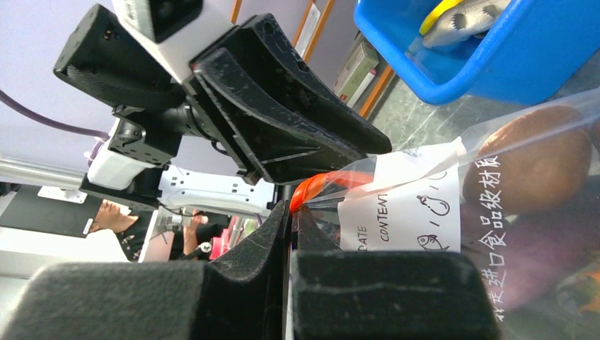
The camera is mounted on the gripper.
1. Side of the white label located at (405, 217) with respect to the end effector: left or right? Reply in plain English.
Right, no doubt.
2. Must the end effector translate rightward to align with the grey fish located at (471, 17)?
Yes
3. Should you shift left or right to be lined up with the blue bin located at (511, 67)? Reply in plain English.
Easy: right.
